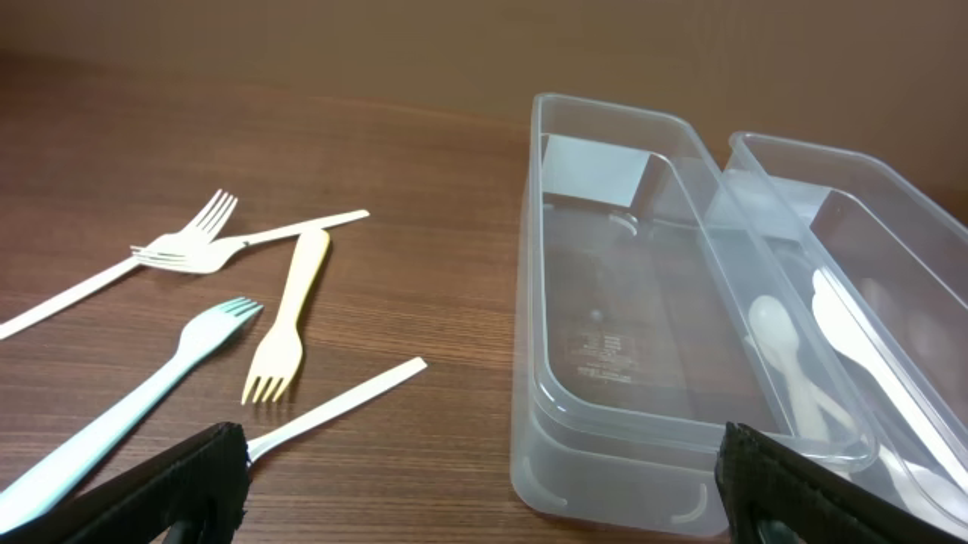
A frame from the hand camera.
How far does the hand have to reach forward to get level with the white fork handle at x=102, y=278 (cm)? approx. 20.6 centimeters
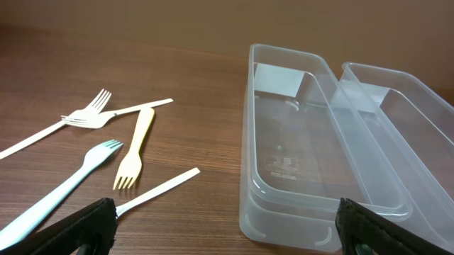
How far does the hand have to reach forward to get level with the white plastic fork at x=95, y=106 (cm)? approx. 26.4 centimeters
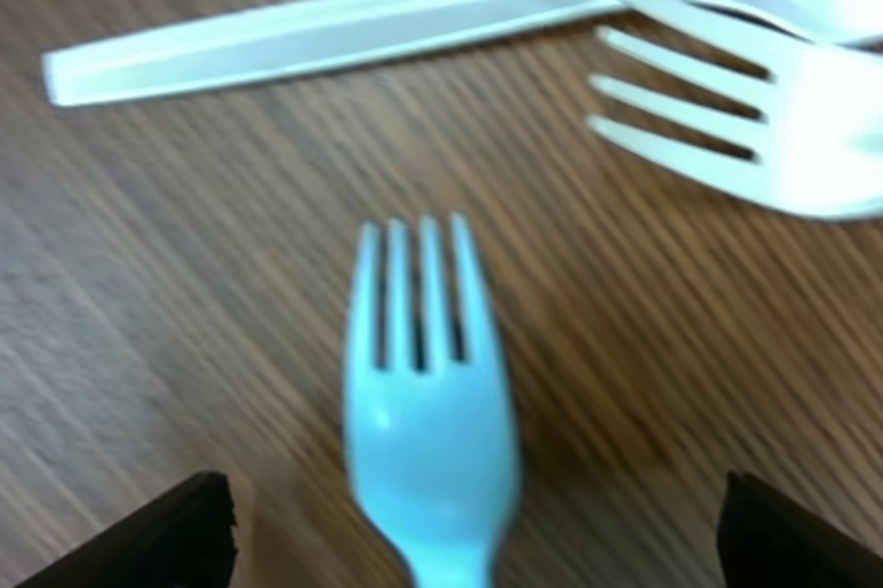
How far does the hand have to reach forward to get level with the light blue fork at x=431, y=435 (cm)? approx. 1.0 centimeters
